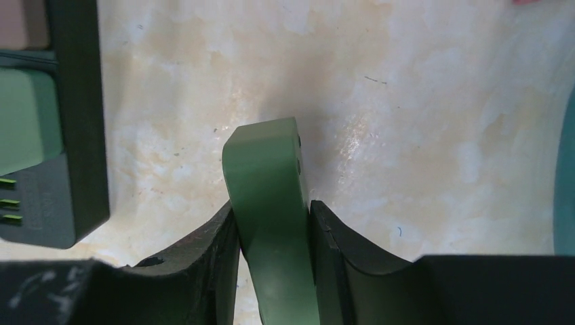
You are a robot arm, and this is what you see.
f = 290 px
**Looking at this photo, is point (493,40) farther from the camera than point (39,250)? Reply YES or NO.**
NO

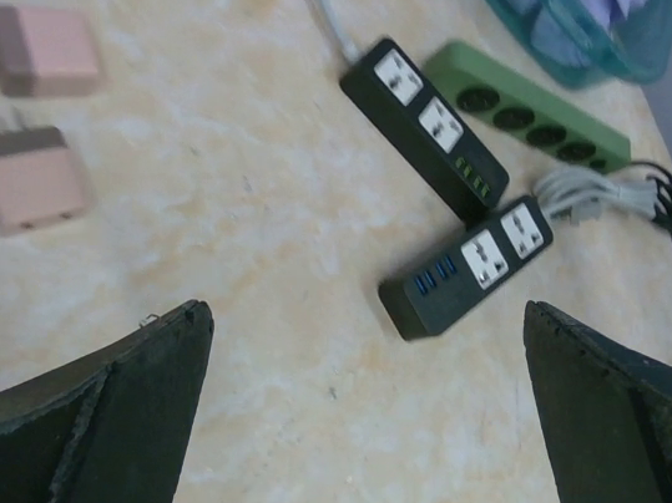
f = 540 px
**Looking at this photo, is point (211,437) farther from the camera than point (269,258)? Reply YES or NO.**
NO

